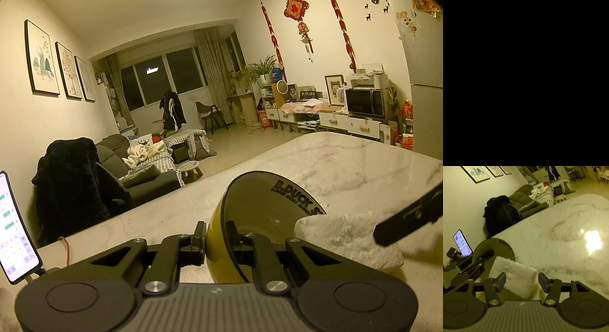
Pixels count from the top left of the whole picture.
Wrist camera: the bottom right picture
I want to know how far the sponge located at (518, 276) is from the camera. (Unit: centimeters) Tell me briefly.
The estimated depth of the sponge located at (518, 276) from the camera is 15 cm.

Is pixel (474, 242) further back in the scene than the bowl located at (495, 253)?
Yes.

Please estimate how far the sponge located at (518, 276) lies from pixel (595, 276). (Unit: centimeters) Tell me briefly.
Measured point to point, the sponge located at (518, 276) and pixel (595, 276) are 13 cm apart.

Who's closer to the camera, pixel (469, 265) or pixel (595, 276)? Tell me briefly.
The nearer to the camera, of pixel (469, 265) and pixel (595, 276), is pixel (595, 276).

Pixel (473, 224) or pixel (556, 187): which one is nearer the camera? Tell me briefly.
Pixel (473, 224) and pixel (556, 187) differ in depth, and the closer of them is pixel (473, 224).

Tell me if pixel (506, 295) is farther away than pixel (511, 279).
Yes.

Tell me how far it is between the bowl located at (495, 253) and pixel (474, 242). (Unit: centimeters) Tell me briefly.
Measured point to point, the bowl located at (495, 253) and pixel (474, 242) are 102 cm apart.

